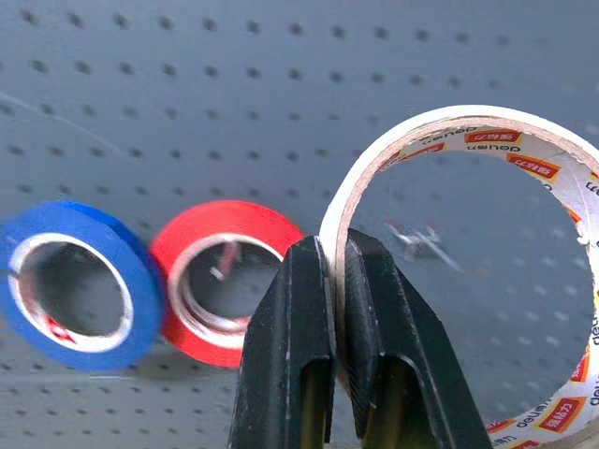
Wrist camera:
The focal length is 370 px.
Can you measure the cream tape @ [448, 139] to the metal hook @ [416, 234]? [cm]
14.7

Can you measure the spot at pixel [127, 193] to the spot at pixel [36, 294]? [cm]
8.9

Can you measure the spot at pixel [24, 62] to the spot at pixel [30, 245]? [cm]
10.1

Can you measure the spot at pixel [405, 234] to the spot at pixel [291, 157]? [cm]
8.7

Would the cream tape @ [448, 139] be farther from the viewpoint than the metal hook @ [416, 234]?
No

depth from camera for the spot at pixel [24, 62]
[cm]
20.0

